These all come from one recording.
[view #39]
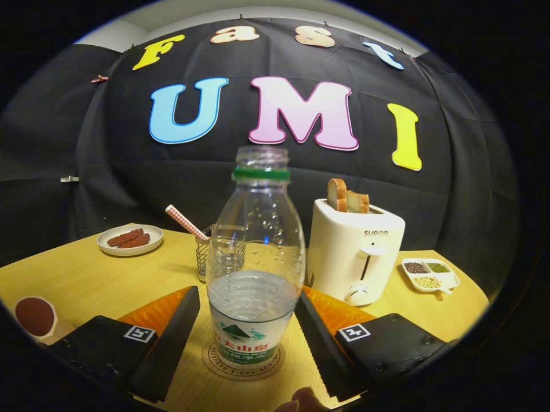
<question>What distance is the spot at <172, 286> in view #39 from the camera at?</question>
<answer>26.2 cm</answer>
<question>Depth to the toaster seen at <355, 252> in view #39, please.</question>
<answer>22.2 cm</answer>
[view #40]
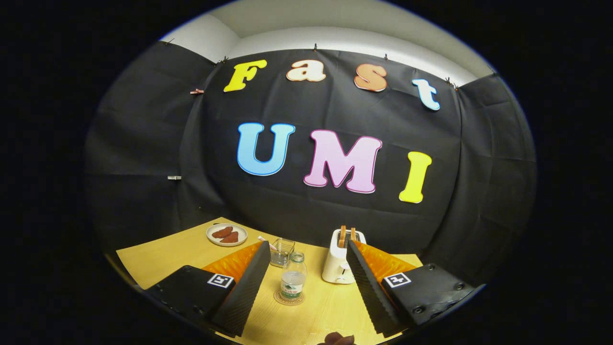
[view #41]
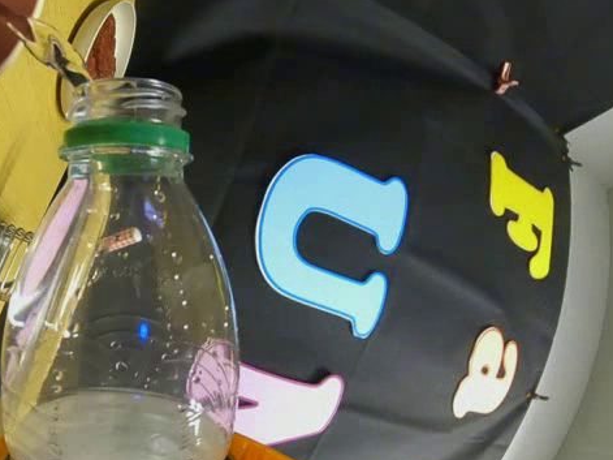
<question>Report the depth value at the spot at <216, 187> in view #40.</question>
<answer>88.7 cm</answer>
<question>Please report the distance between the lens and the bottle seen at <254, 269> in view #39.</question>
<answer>9.2 cm</answer>
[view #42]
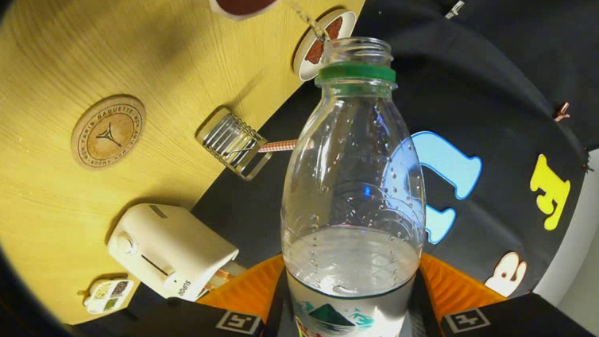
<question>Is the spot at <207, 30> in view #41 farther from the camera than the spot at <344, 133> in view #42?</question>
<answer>yes</answer>
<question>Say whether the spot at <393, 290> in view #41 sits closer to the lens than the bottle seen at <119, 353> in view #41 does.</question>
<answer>no</answer>
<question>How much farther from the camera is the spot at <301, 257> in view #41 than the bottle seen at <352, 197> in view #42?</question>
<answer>68.0 cm</answer>
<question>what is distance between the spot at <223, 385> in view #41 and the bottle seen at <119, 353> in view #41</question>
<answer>2.8 cm</answer>
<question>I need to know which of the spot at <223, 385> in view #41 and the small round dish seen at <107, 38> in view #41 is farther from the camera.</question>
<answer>the small round dish seen at <107, 38> in view #41</answer>
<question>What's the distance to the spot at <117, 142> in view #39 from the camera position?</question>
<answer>58.9 cm</answer>
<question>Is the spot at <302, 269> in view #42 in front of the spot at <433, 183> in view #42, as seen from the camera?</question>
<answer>yes</answer>
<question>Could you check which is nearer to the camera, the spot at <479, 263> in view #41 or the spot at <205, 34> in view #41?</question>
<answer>the spot at <205, 34> in view #41</answer>
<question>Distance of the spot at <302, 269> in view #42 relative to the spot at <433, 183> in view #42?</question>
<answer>73.2 cm</answer>
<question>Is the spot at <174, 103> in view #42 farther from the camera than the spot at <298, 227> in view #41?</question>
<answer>no</answer>
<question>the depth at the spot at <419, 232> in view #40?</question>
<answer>67.3 cm</answer>
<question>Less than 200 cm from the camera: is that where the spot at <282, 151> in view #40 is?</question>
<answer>yes</answer>
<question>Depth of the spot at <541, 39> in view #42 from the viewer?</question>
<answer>54.7 cm</answer>
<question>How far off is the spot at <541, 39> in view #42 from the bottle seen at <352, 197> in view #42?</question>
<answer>115.3 cm</answer>
